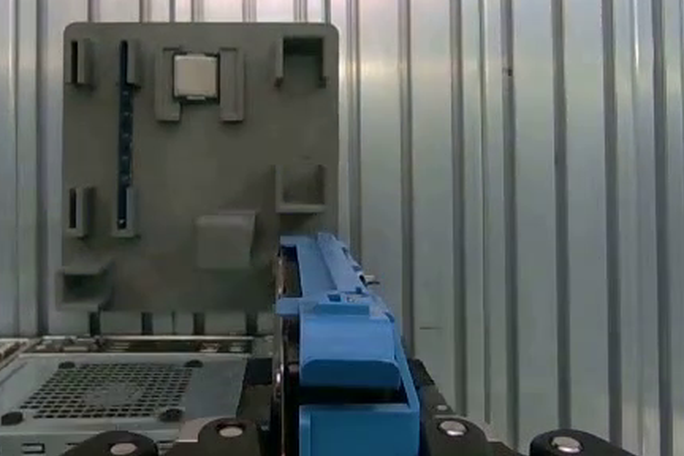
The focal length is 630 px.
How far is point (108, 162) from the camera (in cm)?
46.8
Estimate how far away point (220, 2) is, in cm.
48.4
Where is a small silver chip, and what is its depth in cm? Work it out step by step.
Location: (195, 72)
Endpoints: (196, 54), (196, 98)
Span in the image = 98 - 54 = 44 px
Physical span ≈ 3.3 cm
Depth = focal length * physical span / span in the image = 630 * 3.3 / 44 = 47.2 cm
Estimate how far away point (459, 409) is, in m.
0.48
